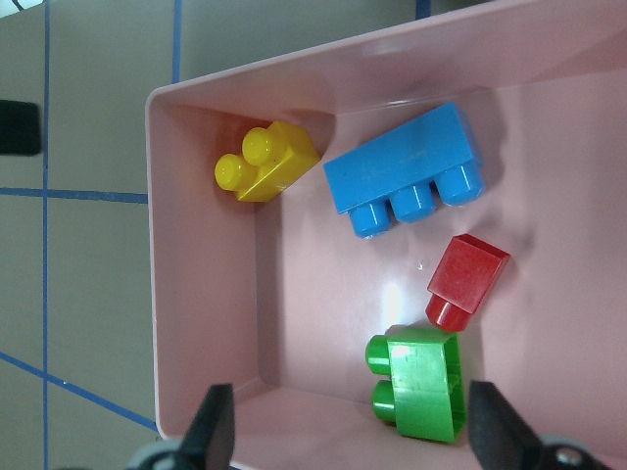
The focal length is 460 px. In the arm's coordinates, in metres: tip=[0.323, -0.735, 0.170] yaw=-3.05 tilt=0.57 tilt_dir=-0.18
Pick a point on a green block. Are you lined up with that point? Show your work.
Green block: pixel (421, 399)
Where the gripper would land: (459, 332)
Error right in the image ≈ -0.022 m
Error up in the image ≈ -0.042 m
Image right, in the arm's axes = (cos(yaw), sin(yaw)) = (cos(-3.05), sin(-3.05)) = (-0.996, -0.091)
Image up, in the arm's axes = (-sin(yaw), cos(yaw)) = (0.091, -0.996)
Move = error right × image right + error up × image up = -0.022 × (-0.996, -0.091) + (-0.042) × (0.091, -0.996) = (0.018, 0.044) m
Goal = tip + move = (0.323, -0.735) + (0.018, 0.044) = (0.341, -0.691) m
Distance to move = √(0.018² + 0.044²) = 0.048 m
Lined up (within 0.02 m)? 0.048 ≥ 0.02, so no
